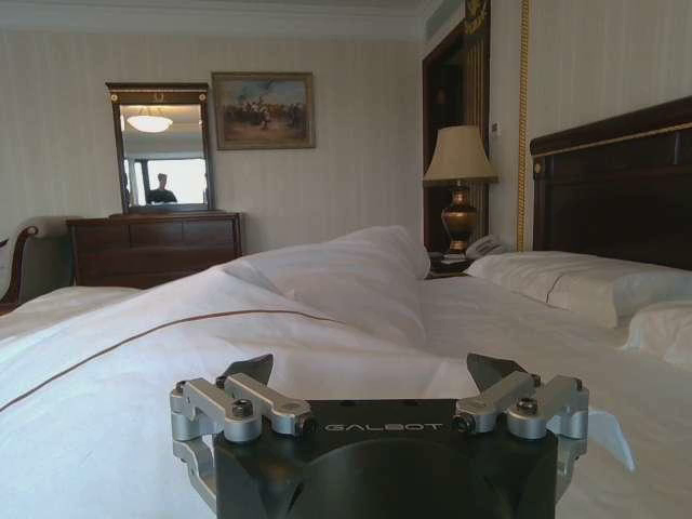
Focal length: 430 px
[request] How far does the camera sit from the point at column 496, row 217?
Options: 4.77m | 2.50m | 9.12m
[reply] 2.50m
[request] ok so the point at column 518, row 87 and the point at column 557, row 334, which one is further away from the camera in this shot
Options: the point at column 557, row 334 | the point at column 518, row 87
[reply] the point at column 518, row 87
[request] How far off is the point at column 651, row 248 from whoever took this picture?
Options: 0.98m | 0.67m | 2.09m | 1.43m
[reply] 1.43m
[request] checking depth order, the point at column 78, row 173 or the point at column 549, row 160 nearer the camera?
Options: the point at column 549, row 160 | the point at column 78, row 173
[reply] the point at column 549, row 160
